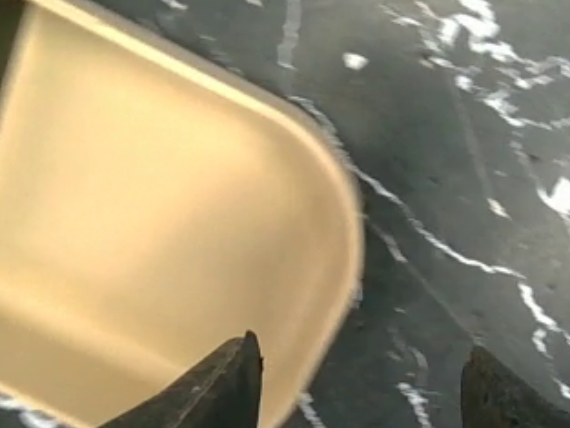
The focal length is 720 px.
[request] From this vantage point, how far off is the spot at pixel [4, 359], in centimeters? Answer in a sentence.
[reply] The spot at pixel [4, 359] sits 21.2cm from the camera.
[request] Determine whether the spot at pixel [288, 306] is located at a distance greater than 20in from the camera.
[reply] Nope
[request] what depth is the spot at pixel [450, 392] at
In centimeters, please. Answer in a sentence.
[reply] Seen from the camera, the spot at pixel [450, 392] lies at a depth of 22.5cm.
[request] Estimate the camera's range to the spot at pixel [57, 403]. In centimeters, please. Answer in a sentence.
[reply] The camera sees the spot at pixel [57, 403] at a depth of 20.5cm.
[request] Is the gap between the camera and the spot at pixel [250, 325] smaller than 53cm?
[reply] Yep
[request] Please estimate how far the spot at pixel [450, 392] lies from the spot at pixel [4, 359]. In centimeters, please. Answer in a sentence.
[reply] The actual distance between the spot at pixel [450, 392] and the spot at pixel [4, 359] is close to 13.6cm.
